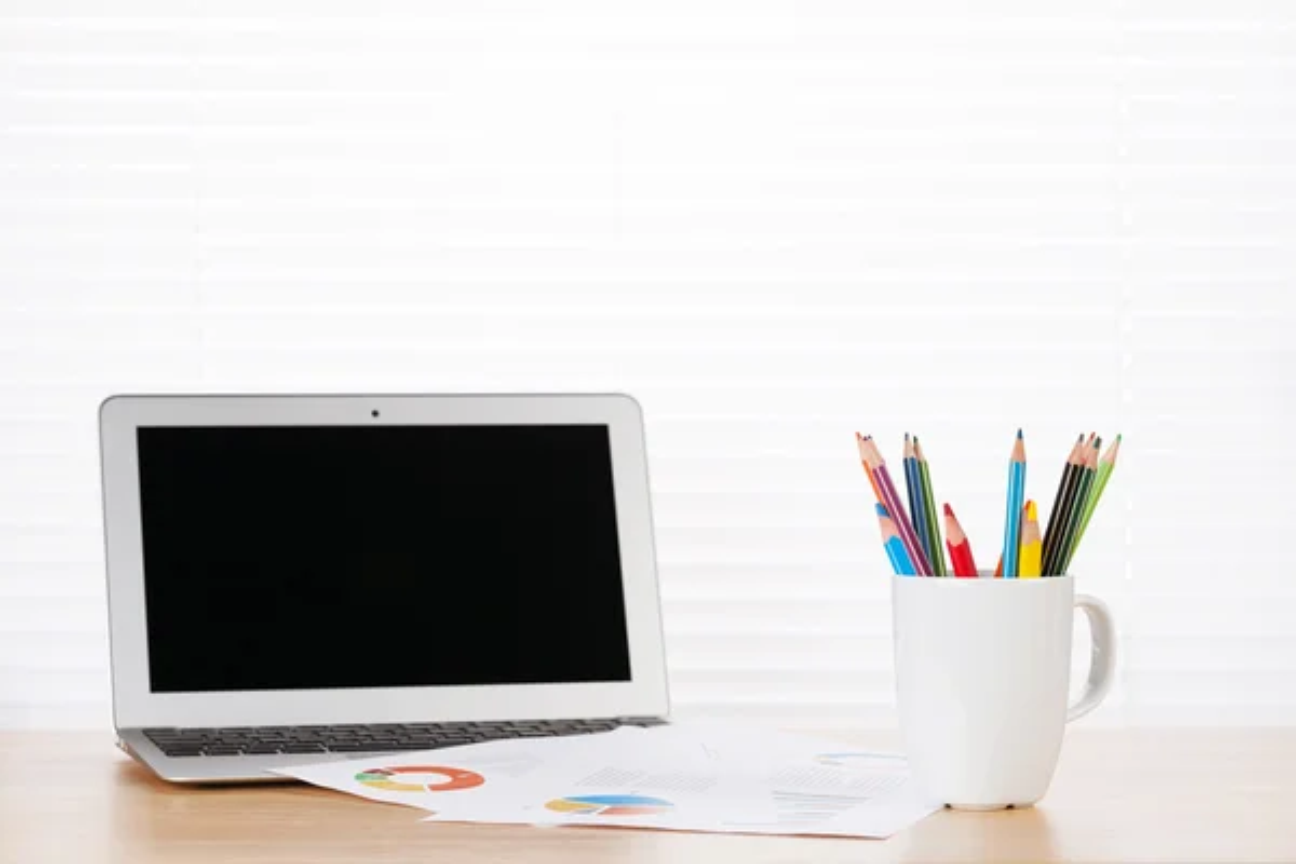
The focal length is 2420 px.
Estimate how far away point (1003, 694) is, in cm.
115.9
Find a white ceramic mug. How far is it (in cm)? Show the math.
Location: (992, 683)
Opposite edges: (962, 808), (1016, 579)
Apparent size = sqrt((1016 - 962)^2 + (808 - 579)^2) = 235 px
Actual size ≈ 11.3 cm
Depth = focal length * actual size / apparent size = 2420 * 11.3 / 235 = 116.4 cm
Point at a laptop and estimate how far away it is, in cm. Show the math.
Location: (372, 573)
Opposite edges: (109, 586), (653, 560)
Apparent size = sqrt((653 - 109)^2 + (586 - 560)^2) = 545 px
Actual size ≈ 32.2 cm
Depth = focal length * actual size / apparent size = 2420 * 32.2 / 545 = 143.0 cm
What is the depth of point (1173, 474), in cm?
181.6
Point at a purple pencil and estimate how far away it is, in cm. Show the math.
Location: (895, 506)
Opposite edges: (865, 437), (927, 575)
Apparent size = sqrt((927 - 865)^2 + (575 - 437)^2) = 151 px
Actual size ≈ 7.5 cm
Depth = focal length * actual size / apparent size = 2420 * 7.5 / 151 = 120.2 cm
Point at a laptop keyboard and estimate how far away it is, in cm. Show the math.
Location: (366, 735)
Opposite edges: (154, 744), (664, 722)
Apparent size = sqrt((664 - 154)^2 + (744 - 722)^2) = 510 px
Actual size ≈ 28.2 cm
Depth = focal length * actual size / apparent size = 2420 * 28.2 / 510 = 133.8 cm
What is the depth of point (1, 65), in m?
1.787
